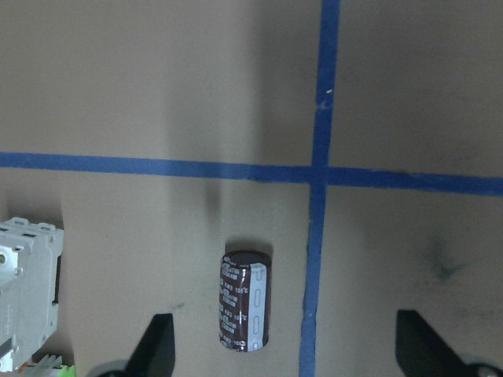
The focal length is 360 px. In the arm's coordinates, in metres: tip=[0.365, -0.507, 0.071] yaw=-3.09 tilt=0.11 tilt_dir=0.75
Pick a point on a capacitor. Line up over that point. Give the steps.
Capacitor: pixel (245, 300)
Where the gripper would land: (282, 263)
Error right in the image ≈ -0.019 m
Error up in the image ≈ -0.009 m
Image right, in the arm's axes = (cos(yaw), sin(yaw)) = (cos(-3.09), sin(-3.09)) = (-0.999, -0.052)
Image up, in the arm's axes = (-sin(yaw), cos(yaw)) = (0.052, -0.999)
Move = error right · image right + error up · image up = -0.019 · (-0.999, -0.052) + (-0.009) · (0.052, -0.999) = (0.019, 0.010) m
New position = tip + move = (0.365, -0.507) + (0.019, 0.010) = (0.384, -0.497) m
Length of the move = √(0.019² + 0.010²) = 0.021 m
Lined up before moving (within 0.02 m)? 0.021 ≥ 0.02, so no
